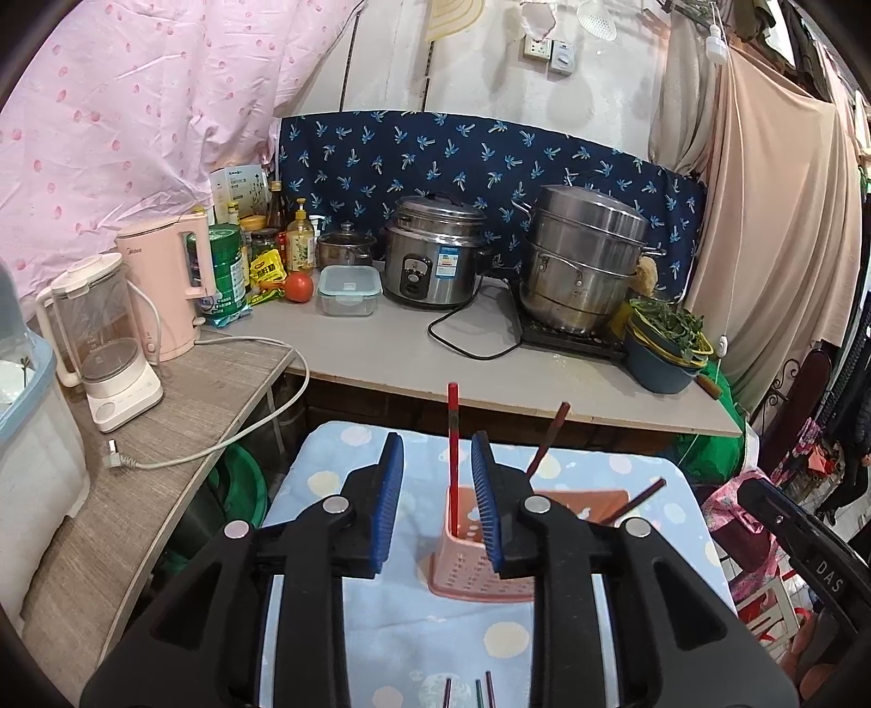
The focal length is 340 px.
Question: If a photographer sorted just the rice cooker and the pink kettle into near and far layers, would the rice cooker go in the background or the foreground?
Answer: the background

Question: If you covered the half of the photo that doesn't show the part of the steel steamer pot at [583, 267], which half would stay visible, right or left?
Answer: right

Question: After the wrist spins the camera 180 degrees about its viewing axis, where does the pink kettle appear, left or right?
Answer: right

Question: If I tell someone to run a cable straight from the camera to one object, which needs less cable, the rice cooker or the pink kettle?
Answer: the pink kettle

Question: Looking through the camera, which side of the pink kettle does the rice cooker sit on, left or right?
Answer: right

